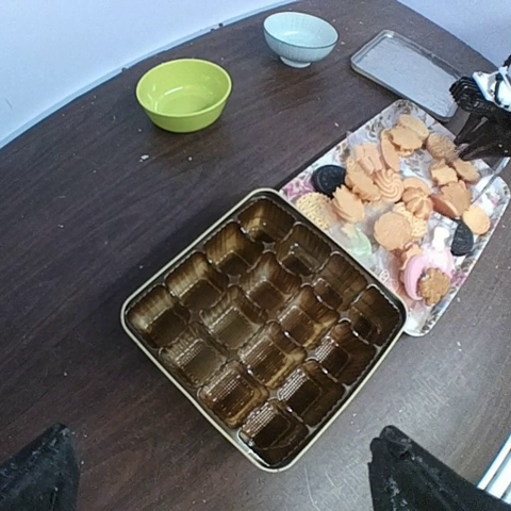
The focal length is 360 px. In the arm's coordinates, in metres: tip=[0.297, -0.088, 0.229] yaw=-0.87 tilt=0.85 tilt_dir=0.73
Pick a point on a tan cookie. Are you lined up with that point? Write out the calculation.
Tan cookie: at (392, 228)
Spot straight below the gripper: (228, 432)
Offset right in the picture ≈ 0.167 m
Offset up in the picture ≈ 0.187 m
Picture right, in the arm's axes = (cos(yaw), sin(yaw)) = (cos(-0.87), sin(-0.87)) = (0.645, -0.764)
Picture up, in the arm's axes = (-sin(yaw), cos(yaw)) = (0.764, 0.645)
Move = offset right × picture right + offset up × picture up = 0.167 × (0.645, -0.764) + 0.187 × (0.764, 0.645) = (0.251, -0.007) m
New position = tip + move = (0.297, -0.088) + (0.251, -0.007) = (0.548, -0.095) m
Distance to move = √(0.251² + (-0.007)²) = 0.251 m
Lined up (within 0.02 m)? 0.251 ≥ 0.02, so no
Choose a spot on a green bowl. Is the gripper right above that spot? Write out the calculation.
Green bowl: at (183, 93)
Spot straight below the gripper: (228, 432)
Offset right in the picture ≈ -0.059 m
Offset up in the picture ≈ 0.398 m
Picture right, in the arm's axes = (cos(yaw), sin(yaw)) = (cos(-0.87), sin(-0.87)) = (0.645, -0.764)
Picture up, in the arm's axes = (-sin(yaw), cos(yaw)) = (0.764, 0.645)
Move = offset right × picture right + offset up × picture up = -0.059 × (0.645, -0.764) + 0.398 × (0.764, 0.645) = (0.266, 0.302) m
New position = tip + move = (0.297, -0.088) + (0.266, 0.302) = (0.563, 0.214) m
Distance to move = √(0.266² + 0.302²) = 0.402 m
Lined up (within 0.02 m)? 0.402 ≥ 0.02, so no
